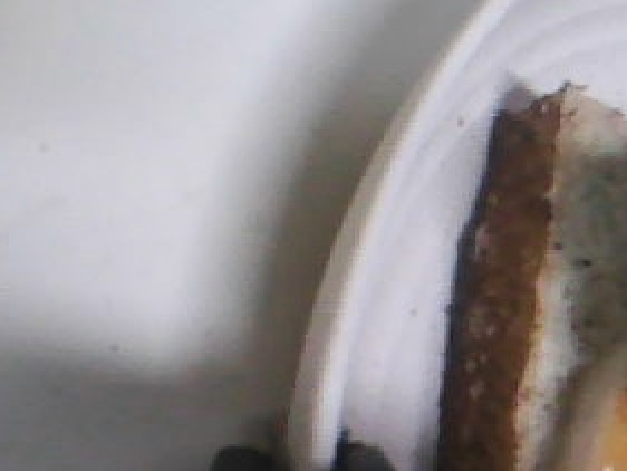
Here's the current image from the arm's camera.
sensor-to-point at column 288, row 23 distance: 14.9 cm
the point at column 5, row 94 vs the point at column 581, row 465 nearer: The point at column 5, row 94
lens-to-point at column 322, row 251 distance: 14.8 cm
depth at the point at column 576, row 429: 15.4 cm
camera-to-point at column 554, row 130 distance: 15.7 cm
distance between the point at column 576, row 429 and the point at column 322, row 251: 4.4 cm
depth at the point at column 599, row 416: 15.4 cm
